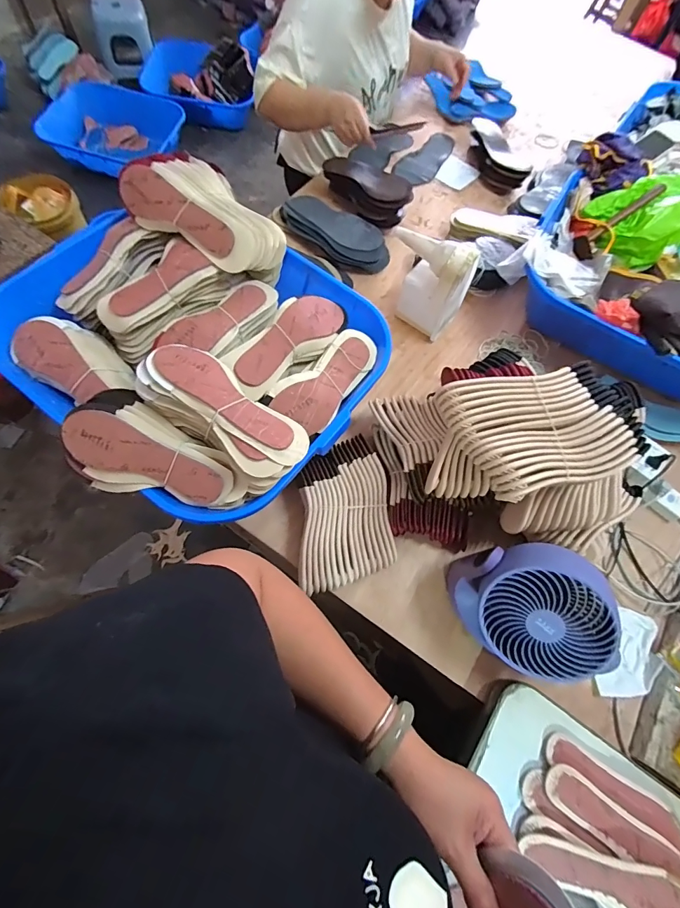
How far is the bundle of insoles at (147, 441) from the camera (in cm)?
56.6
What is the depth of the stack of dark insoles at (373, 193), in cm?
104.0
